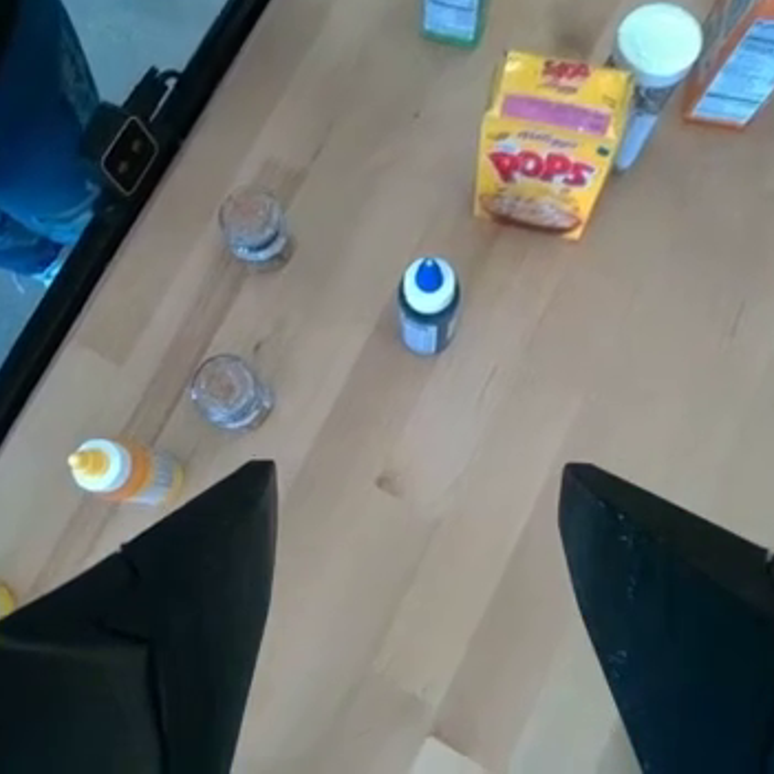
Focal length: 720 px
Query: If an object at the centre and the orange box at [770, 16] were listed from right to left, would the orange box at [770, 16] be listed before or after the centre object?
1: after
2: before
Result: 2: before
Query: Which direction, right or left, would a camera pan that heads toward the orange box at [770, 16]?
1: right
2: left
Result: 1: right
